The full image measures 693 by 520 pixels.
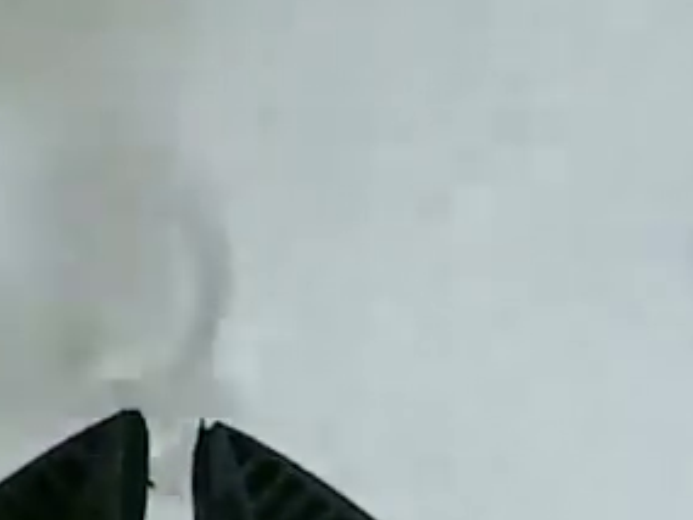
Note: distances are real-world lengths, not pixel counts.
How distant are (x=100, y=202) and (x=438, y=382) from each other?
2.61 inches

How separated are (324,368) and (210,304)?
0.075 ft

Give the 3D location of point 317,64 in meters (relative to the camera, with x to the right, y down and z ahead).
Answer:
(-0.005, -0.031, 0.178)

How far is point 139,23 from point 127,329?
49mm

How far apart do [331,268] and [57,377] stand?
50mm

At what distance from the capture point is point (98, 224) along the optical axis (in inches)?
6.93

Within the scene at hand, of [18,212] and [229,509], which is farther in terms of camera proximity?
[18,212]

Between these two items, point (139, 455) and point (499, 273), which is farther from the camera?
point (499, 273)

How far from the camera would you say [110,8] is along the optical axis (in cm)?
16.9

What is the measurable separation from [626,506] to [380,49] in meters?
0.096

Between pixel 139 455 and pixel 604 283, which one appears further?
pixel 604 283

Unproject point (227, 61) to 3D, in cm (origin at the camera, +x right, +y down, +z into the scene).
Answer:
(-1.9, -3.1, 17.5)

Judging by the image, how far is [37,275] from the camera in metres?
0.175

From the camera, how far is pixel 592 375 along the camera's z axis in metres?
0.199

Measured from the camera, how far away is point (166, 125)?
0.574 ft

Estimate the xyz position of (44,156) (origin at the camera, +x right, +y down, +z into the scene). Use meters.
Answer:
(-0.048, -0.016, 0.171)

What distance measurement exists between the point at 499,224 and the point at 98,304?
0.069m

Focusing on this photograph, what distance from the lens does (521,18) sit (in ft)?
0.599

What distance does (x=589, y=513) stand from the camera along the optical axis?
0.206m

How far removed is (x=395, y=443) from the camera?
194 millimetres

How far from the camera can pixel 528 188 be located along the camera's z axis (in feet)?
0.618
